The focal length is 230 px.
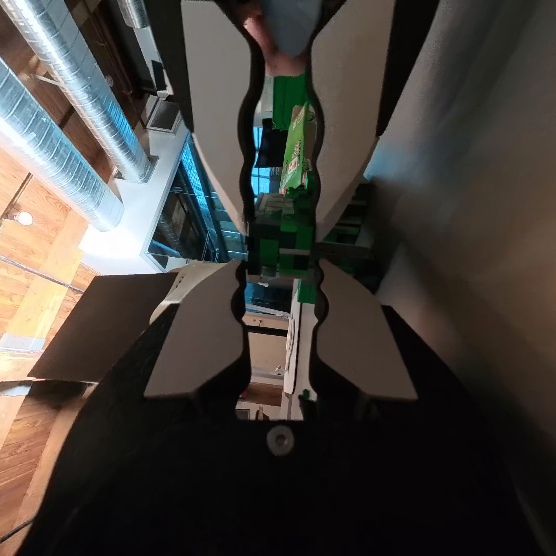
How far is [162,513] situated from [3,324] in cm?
366.2

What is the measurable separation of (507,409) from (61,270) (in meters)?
3.68

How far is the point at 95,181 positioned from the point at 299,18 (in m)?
3.27

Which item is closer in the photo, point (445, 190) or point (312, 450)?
point (312, 450)

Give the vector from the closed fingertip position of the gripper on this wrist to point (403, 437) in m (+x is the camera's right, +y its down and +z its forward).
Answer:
(0.028, 0.046, -0.091)

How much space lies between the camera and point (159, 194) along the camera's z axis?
10.469ft

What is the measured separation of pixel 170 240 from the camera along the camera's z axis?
4.61 meters

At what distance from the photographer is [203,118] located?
3.95 inches

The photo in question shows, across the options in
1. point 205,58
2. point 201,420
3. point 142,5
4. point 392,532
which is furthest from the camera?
point 142,5

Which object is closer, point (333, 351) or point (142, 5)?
point (333, 351)

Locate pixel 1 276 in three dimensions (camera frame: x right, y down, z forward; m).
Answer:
(-2.730, -0.010, 2.306)

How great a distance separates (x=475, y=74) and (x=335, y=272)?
0.10 meters

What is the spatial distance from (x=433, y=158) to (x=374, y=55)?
0.06 metres

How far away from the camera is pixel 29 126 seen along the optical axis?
5.935ft

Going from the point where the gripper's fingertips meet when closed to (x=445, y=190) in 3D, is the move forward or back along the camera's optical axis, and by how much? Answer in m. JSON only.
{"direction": "back", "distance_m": 0.043}

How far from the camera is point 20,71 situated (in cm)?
200.6

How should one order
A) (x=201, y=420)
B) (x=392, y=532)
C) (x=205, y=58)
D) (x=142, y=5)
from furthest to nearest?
(x=142, y=5) > (x=205, y=58) > (x=201, y=420) > (x=392, y=532)

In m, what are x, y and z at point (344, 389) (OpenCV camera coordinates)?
(0.019, 0.032, 0.066)

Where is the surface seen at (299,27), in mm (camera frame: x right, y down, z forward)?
(9, -106, 99)

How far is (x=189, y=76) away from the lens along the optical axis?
93 mm

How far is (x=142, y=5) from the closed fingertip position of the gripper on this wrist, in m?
4.30

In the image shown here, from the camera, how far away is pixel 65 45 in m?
1.92

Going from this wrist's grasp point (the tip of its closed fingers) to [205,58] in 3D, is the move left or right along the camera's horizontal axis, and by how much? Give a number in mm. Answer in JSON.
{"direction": "left", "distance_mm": 28}

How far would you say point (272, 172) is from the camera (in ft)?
14.29

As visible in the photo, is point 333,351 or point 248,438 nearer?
point 248,438

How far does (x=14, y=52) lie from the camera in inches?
80.77

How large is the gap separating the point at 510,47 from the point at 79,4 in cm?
421.6
